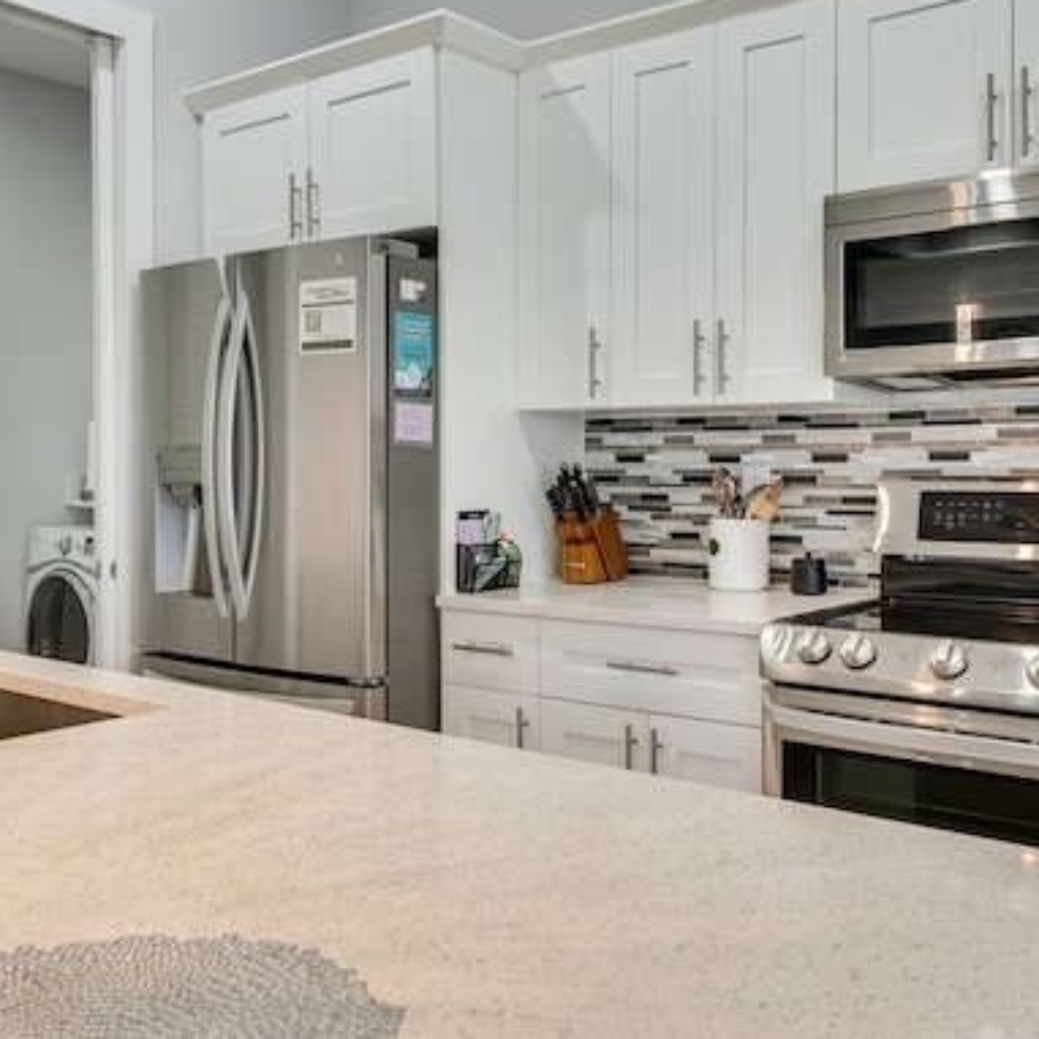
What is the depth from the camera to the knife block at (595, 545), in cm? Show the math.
Edge pixels: (600, 505), (600, 584)
Physical size parallel to the image plane: about 20.2 cm
Size in pixels = 584 - 505 = 79 px
Focal length: about 1240 px
Distance from the camera = focal length * physical size / size in pixels = 1240 * 20.2 / 79 = 317.1 cm
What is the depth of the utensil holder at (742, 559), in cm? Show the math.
Edge pixels: (738, 518), (738, 592)
Physical size parallel to the image plane: about 17.7 cm
Size in pixels = 592 - 518 = 74 px
Distance from the camera = focal length * physical size / size in pixels = 1240 * 17.7 / 74 = 296.6 cm
